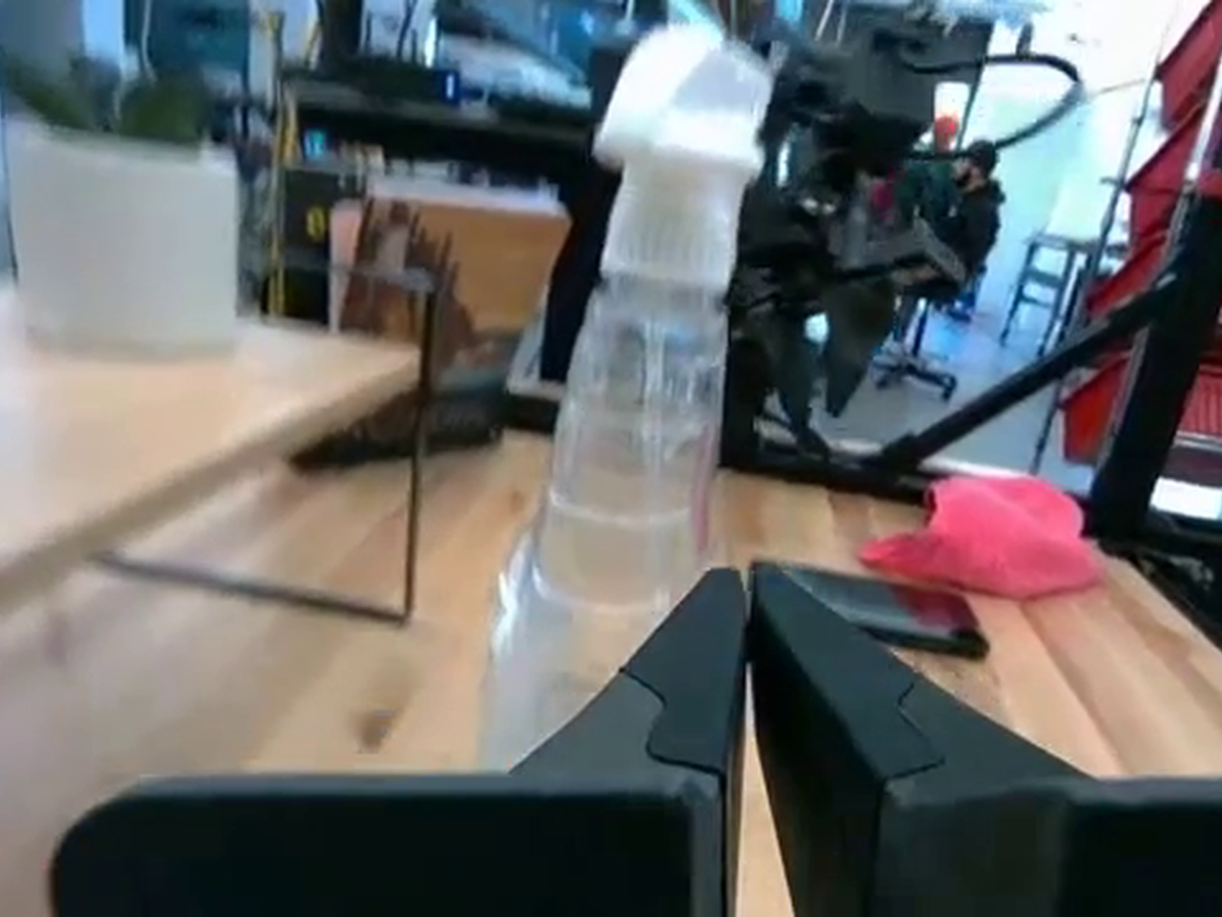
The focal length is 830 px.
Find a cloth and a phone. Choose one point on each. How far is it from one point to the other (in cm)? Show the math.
Cloth: at (989, 531), depth ≈ 60.8 cm
Phone: at (874, 607), depth ≈ 54.0 cm
Gap in the image plane ≈ 11.1 cm
Depth gap = 60.8 - 54.0 = 6.8 cm
Total distance = √(gap in the image plane² + depth gap²) = √(11.1² + 6.8²) = 13.0 cm
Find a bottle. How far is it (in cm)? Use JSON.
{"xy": [645, 383], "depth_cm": 17.9}
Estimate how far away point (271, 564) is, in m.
0.488
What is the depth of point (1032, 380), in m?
0.744
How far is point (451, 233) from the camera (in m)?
0.565
